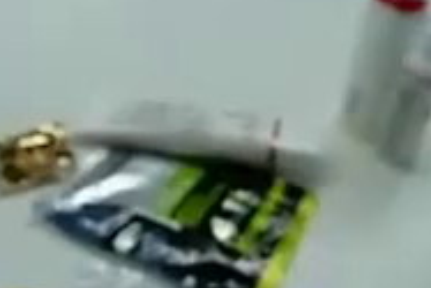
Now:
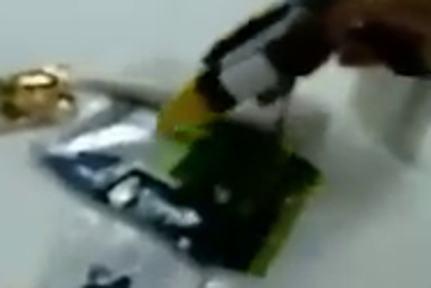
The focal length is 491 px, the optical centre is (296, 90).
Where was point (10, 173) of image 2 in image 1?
[17, 233]
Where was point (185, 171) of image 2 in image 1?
[184, 212]
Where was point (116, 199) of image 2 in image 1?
[120, 246]
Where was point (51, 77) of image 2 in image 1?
[48, 136]
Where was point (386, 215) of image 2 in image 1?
[386, 229]
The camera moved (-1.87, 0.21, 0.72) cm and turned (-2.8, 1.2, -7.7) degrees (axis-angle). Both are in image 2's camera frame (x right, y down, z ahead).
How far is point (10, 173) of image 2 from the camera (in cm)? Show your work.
Match in image 1: (17, 233)
Lens distortion: too large to triangulate
Depth ≈ 25.2 cm
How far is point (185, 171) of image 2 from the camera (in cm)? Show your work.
Match in image 1: (184, 212)
Lens distortion: too large to triangulate
Depth ≈ 29.8 cm
